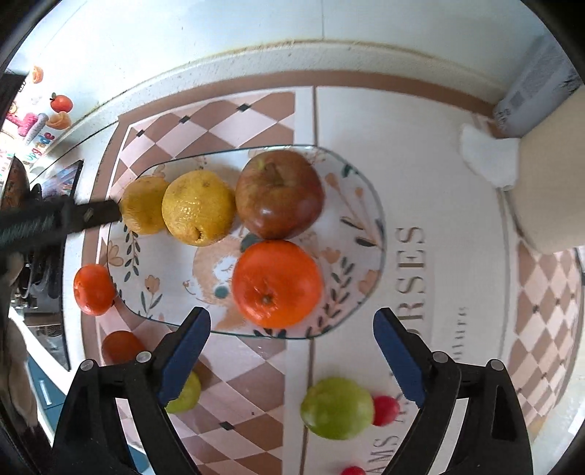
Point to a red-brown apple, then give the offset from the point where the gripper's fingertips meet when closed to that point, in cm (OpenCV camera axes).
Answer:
(280,194), offset (-0.8, -7.1, 1.1)

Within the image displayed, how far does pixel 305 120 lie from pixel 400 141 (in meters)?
0.104

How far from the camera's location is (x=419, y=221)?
18.7 centimetres

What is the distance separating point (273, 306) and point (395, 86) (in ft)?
0.950

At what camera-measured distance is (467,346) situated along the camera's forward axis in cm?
16.2

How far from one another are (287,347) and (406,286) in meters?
0.119

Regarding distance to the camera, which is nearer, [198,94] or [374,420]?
[374,420]

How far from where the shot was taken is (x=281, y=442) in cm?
17.1

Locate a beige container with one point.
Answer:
(548,183)

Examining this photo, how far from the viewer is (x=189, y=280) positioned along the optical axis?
0.645 ft

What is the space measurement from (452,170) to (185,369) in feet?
0.921

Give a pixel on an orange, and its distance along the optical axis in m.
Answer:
(278, 283), 0.138 m

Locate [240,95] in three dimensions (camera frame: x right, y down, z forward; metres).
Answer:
(-0.063, -0.190, 0.231)

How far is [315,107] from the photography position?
21.6cm

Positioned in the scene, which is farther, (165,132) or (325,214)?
(165,132)

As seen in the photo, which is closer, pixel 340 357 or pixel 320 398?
pixel 320 398

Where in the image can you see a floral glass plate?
(377, 234)

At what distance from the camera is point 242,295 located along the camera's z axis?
14.3cm

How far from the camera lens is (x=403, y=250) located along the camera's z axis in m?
0.185

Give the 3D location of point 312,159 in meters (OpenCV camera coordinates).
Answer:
(0.018, -0.075, 0.182)

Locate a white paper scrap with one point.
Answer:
[490, 161]

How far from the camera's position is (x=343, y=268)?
0.178 metres
